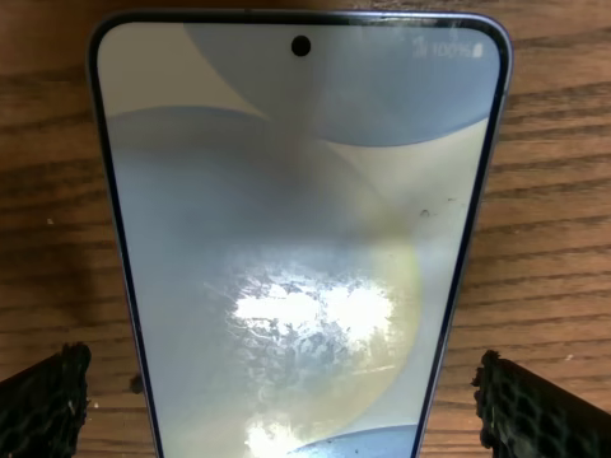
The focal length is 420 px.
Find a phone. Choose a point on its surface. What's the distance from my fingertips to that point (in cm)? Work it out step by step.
Where the fingertips would meet: at (282, 376), depth: about 9.5 cm
Phone: at (298, 229), depth: about 8.7 cm
Forward = object depth - fingertip depth = 8.7 - 9.5 = -0.8 cm
Right of the fingertips: about 0.3 cm
Down from the fingertips: about -3.4 cm
Total distance = sqrt(forward^2 + right^2 + down^2) = sqrt((-0.8)^2 + 0.3^2 + (-3.4)^2) = 3.5 cm
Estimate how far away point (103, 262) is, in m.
0.098
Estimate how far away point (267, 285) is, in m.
0.093
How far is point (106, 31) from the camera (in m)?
0.070
